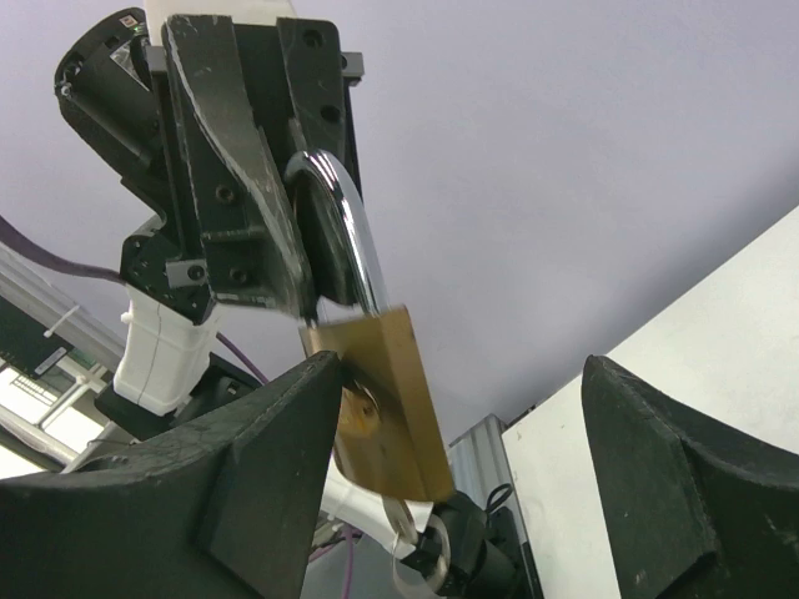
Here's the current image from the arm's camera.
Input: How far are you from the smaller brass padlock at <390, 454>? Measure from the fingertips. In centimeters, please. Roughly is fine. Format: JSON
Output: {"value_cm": 3}
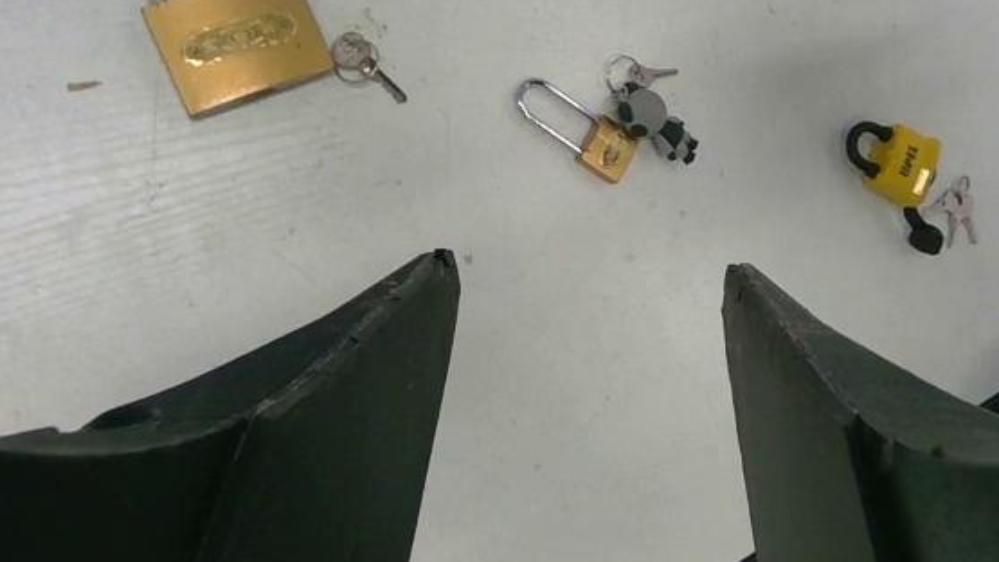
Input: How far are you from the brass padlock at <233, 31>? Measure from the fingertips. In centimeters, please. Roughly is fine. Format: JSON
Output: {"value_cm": 27}
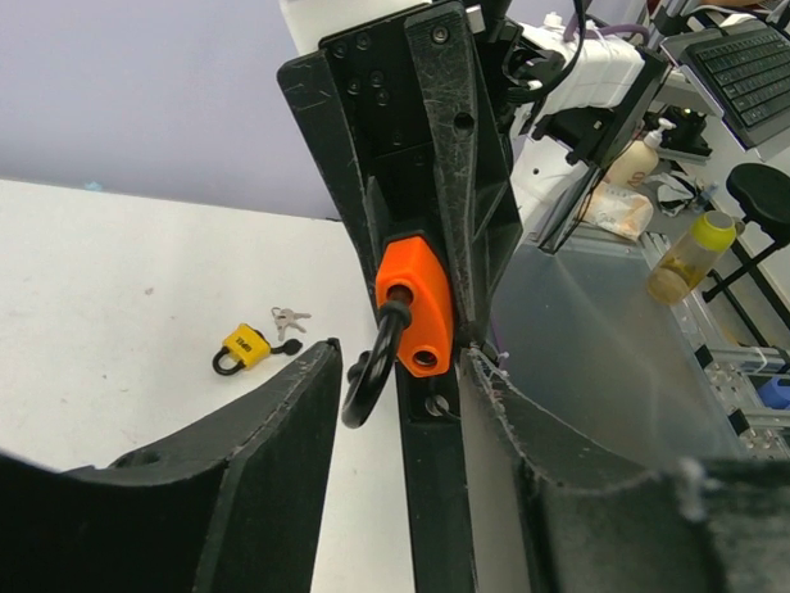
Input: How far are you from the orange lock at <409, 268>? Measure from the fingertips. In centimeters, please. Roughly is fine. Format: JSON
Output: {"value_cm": 4}
